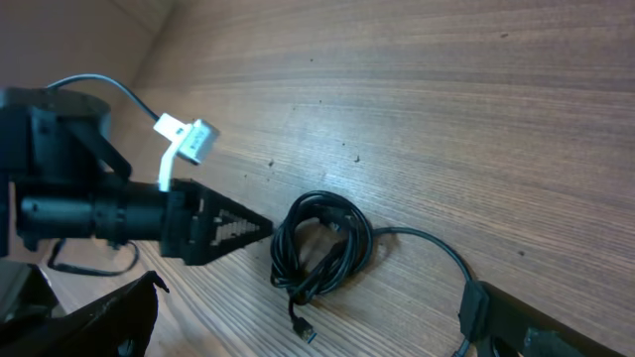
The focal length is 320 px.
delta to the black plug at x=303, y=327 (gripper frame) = 0.013 m left, 0.226 m down and 0.181 m forward
